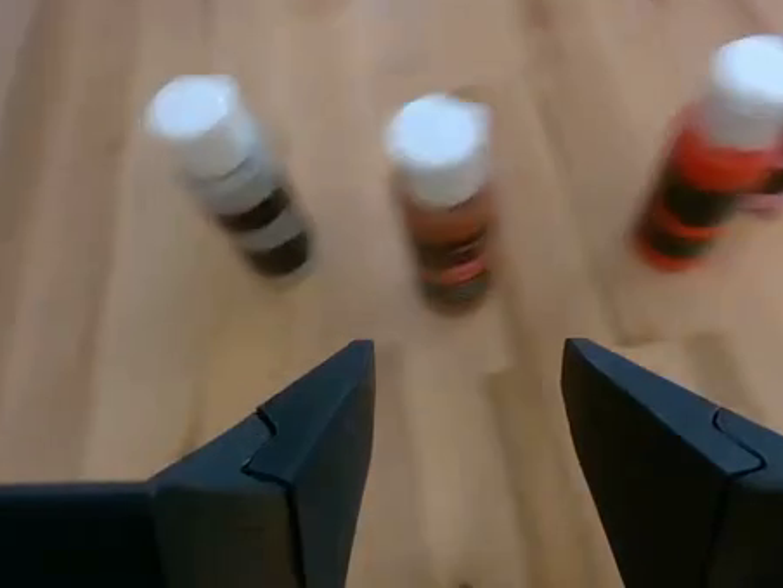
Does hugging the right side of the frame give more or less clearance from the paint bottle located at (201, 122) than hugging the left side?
more
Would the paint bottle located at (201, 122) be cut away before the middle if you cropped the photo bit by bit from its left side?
yes
